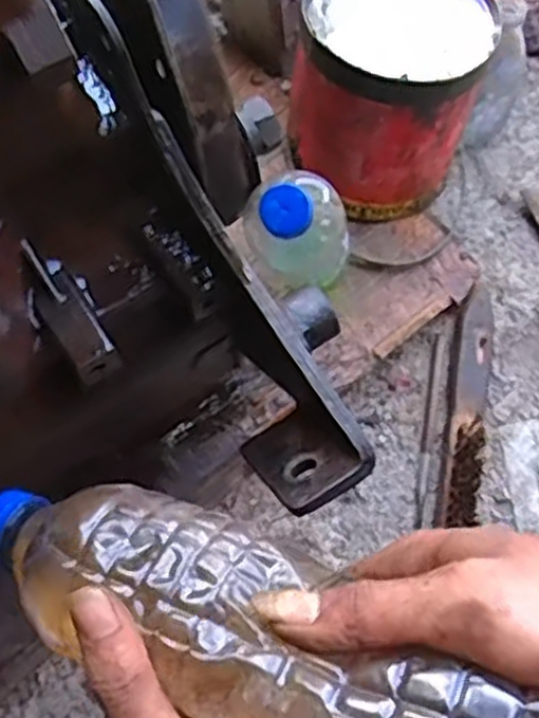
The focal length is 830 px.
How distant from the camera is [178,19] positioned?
435 mm

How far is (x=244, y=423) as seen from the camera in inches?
25.29

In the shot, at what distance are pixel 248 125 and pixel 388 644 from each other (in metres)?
0.396

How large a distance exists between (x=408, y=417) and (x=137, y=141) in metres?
0.363

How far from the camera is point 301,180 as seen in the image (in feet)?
1.665

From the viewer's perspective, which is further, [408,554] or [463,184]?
[463,184]

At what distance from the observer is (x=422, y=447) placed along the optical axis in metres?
0.677

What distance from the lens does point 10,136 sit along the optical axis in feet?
1.179

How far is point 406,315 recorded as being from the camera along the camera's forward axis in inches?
27.27

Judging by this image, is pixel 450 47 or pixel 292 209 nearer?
pixel 292 209

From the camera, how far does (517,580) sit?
0.780ft

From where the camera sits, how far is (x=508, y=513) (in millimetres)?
679

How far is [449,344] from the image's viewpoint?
0.698m

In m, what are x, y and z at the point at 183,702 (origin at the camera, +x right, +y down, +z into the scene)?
(-0.027, 0.110, 0.262)

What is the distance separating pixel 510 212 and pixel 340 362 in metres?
0.221

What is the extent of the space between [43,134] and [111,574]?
0.199 metres

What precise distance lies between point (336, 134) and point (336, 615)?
1.540ft

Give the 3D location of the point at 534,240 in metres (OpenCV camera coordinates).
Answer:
(0.232, -0.104, 0.727)

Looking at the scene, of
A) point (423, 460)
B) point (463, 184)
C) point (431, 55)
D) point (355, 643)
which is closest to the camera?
point (355, 643)

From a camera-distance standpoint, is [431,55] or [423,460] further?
[423,460]

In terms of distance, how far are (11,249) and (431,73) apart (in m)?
0.334

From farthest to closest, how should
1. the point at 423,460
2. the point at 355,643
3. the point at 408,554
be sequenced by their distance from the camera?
the point at 423,460 → the point at 408,554 → the point at 355,643

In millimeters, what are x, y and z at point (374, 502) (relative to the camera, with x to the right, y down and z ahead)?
(85, 117, 668)
